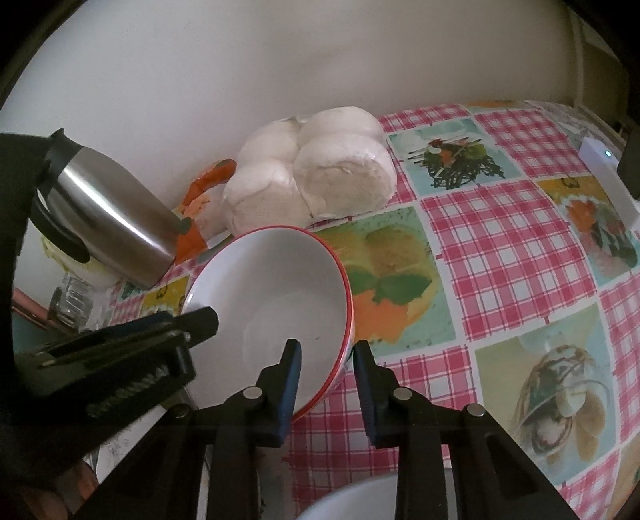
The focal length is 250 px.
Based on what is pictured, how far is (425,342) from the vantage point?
14.0cm

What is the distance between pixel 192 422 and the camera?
0.203 feet

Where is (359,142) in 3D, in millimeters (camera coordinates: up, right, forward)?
(98, 25, 151)

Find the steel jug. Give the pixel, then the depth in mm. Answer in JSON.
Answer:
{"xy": [116, 224], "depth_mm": 215}

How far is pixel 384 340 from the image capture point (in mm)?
150

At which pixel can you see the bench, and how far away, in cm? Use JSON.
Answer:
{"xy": [499, 260], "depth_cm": 14.1}

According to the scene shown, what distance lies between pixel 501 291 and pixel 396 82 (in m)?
0.313

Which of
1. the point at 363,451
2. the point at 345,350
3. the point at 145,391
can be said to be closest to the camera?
the point at 145,391

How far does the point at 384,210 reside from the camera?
19.7cm

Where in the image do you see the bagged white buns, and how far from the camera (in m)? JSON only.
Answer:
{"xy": [312, 180], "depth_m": 0.166}

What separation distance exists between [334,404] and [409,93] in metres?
0.391

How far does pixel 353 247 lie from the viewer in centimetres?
18.9

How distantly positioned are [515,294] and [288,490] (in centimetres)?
20.1

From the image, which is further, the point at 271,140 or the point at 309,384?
the point at 271,140

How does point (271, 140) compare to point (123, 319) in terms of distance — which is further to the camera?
point (123, 319)

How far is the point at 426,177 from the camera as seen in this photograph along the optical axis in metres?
0.200

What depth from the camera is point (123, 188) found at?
21.2cm

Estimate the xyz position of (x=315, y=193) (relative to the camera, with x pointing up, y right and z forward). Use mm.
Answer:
(66, -7, 176)

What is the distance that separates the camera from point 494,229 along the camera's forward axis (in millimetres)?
151

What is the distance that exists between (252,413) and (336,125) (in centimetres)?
19.6

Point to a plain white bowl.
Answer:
(351,500)
